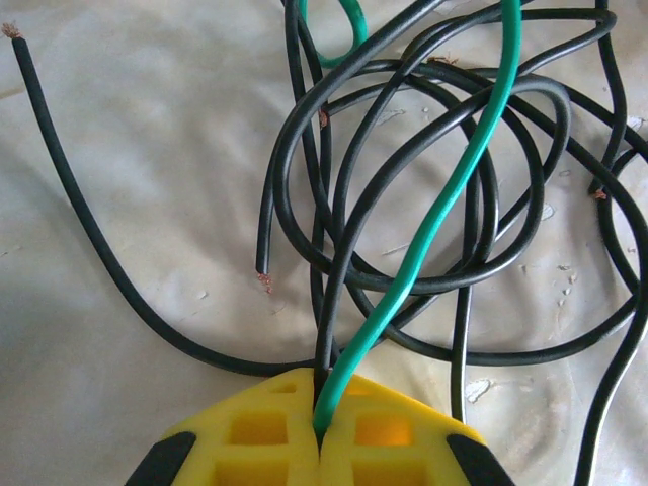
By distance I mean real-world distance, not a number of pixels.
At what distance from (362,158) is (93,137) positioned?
3.01 inches

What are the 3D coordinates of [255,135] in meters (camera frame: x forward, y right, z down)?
(0.115, -0.018, -0.032)

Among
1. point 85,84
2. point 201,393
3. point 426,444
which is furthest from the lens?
point 85,84

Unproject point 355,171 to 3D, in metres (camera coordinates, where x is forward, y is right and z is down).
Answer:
(0.114, 0.011, -0.021)

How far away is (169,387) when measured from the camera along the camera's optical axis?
0.093m

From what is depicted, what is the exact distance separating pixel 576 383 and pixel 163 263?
0.110 meters

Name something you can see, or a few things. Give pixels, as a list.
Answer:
- green cable (446, 203)
- black cables (304, 203)

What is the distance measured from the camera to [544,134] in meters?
0.123

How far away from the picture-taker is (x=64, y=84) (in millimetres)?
115

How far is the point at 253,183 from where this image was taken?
0.363 ft

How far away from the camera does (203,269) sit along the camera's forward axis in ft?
0.336

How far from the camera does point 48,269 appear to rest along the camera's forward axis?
9.9 cm

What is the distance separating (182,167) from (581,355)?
118 millimetres

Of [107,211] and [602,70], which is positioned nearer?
[107,211]

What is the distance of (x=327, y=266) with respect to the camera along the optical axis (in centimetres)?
8.8

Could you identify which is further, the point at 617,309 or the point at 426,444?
the point at 617,309

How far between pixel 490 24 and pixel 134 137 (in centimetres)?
12.2

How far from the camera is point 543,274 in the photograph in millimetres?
109
